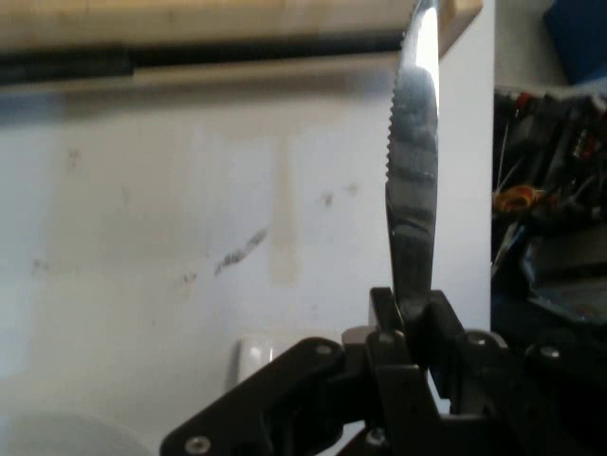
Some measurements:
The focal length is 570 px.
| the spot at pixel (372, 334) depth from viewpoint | 0.144m. |
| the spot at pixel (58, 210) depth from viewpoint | 0.378m. |
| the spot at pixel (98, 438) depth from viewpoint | 0.339m. |
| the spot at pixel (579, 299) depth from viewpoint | 0.671m. |
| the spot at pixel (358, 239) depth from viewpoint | 0.403m. |
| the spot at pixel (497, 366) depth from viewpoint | 0.125m. |
